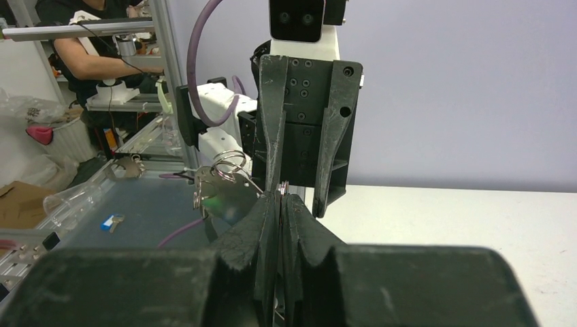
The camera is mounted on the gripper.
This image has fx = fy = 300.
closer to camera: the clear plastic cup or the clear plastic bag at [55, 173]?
The clear plastic cup.
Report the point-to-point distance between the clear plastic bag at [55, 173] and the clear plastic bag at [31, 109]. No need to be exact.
0.51 metres.
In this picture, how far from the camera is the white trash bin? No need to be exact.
2.35 metres.
